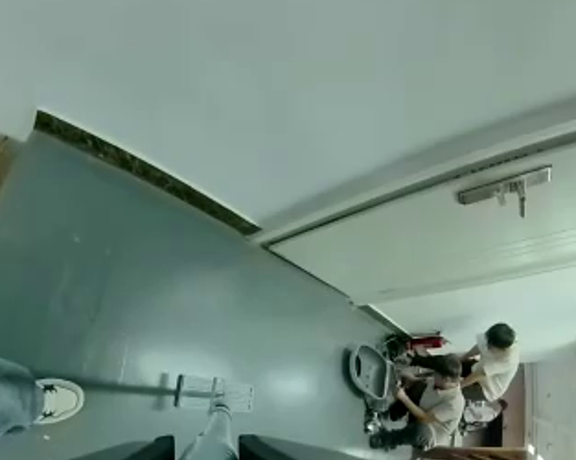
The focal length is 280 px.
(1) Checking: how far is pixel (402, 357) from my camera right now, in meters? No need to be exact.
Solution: 3.47 m
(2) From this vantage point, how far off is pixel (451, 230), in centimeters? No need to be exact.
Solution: 148 cm
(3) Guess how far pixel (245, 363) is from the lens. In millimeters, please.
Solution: 1254 mm
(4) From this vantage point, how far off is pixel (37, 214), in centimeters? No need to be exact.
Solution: 71 cm
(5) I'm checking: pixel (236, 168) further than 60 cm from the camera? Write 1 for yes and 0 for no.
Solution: 1
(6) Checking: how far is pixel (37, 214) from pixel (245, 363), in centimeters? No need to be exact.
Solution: 112 cm
